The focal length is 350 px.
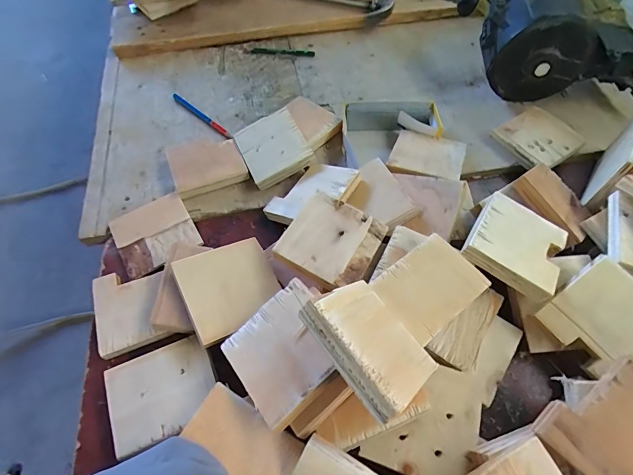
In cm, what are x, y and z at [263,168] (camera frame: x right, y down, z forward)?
(-6.7, -8.6, 44.2)

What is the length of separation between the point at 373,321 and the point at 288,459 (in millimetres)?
123

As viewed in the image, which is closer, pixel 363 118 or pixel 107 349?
pixel 107 349

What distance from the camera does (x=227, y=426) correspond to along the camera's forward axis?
11.13 inches

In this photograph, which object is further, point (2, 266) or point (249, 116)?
point (2, 266)

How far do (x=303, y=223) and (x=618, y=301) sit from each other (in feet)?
0.963

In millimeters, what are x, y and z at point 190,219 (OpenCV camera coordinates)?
(-148, -21, 415)

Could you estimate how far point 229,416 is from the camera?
0.287 meters

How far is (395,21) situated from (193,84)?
36.5 cm

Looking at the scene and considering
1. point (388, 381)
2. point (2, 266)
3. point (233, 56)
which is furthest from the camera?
point (2, 266)

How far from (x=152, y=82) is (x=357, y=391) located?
521 mm

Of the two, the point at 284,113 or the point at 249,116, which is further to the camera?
the point at 249,116

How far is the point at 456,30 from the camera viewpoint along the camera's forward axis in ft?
2.026

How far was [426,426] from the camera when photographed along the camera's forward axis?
11.30 inches

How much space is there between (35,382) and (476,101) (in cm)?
116.8

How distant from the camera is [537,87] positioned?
500 millimetres

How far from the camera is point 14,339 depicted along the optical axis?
0.937 metres

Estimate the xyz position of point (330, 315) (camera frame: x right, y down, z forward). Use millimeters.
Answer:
(10, 54, 242)

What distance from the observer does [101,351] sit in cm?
33.7

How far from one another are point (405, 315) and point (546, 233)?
0.185 m

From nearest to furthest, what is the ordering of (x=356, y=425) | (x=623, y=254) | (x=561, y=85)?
(x=356, y=425), (x=623, y=254), (x=561, y=85)

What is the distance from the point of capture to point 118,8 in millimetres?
566

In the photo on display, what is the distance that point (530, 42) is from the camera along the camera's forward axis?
45.6cm
